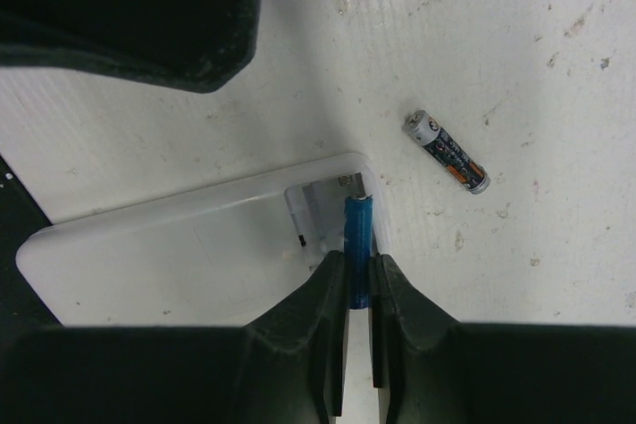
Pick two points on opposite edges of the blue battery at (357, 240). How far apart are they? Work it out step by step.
True size ≈ 4.1 cm
Opposite edges: (356, 308), (358, 198)
Apparent size = sqrt((358 - 356)^2 + (308 - 198)^2) = 110 px
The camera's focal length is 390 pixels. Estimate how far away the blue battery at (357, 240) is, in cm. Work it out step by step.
Distance = focal length * true size / apparent size = 390 * 4.1 / 110 = 14.5 cm
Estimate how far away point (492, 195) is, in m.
0.170
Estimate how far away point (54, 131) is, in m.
0.132
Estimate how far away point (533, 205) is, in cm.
17.6
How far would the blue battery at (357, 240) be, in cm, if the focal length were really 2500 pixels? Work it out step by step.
Distance = focal length * true size / apparent size = 2500 * 4.1 / 110 = 93.2 cm
